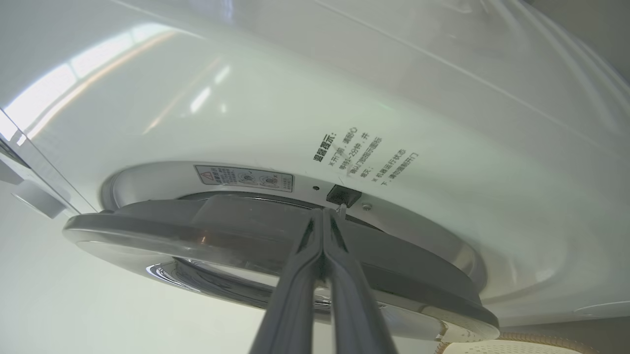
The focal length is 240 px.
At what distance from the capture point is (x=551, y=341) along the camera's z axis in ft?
0.920

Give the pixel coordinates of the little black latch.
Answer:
(344, 196)
